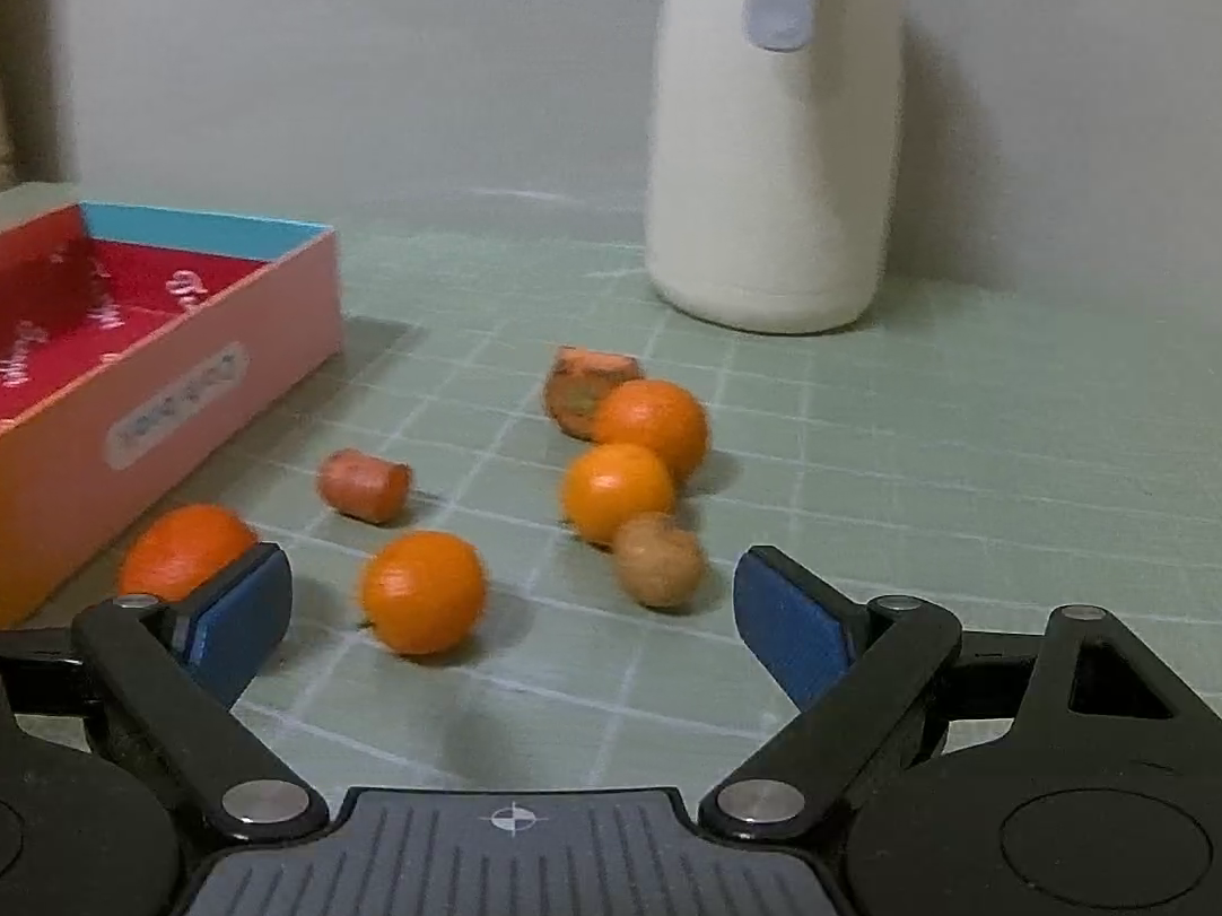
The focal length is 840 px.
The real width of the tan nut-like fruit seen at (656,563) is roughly 3 centimetres.
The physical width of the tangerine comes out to 3 centimetres.
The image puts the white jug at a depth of 35 centimetres.
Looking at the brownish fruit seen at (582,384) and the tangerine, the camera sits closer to the tangerine.
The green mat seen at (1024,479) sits 28 centimetres from the camera.
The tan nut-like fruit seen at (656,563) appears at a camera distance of 22 centimetres.
